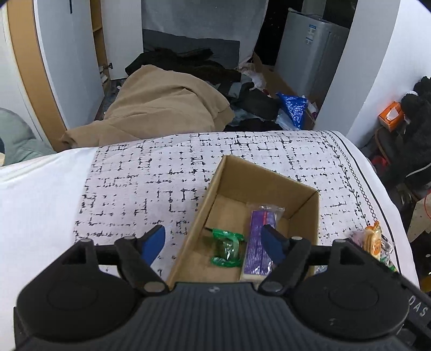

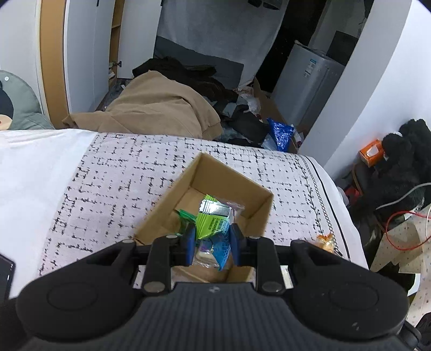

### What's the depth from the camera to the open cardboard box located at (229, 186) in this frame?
371 mm.

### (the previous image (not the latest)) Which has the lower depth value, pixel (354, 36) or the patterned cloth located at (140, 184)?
The patterned cloth located at (140, 184).

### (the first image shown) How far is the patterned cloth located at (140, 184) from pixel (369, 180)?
532 mm.

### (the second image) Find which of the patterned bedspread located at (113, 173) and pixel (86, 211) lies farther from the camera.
The patterned bedspread located at (113, 173).

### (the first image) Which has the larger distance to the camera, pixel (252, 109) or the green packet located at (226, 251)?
Pixel (252, 109).

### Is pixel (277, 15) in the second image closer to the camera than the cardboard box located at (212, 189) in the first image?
Nope.

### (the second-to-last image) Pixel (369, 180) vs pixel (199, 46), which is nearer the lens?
Pixel (369, 180).

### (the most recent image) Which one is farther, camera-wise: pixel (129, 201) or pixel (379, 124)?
Pixel (379, 124).

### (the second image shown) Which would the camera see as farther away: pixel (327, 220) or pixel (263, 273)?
Pixel (327, 220).

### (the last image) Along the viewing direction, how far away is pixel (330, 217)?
456 mm.

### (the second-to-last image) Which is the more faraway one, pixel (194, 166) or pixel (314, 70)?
Pixel (314, 70).

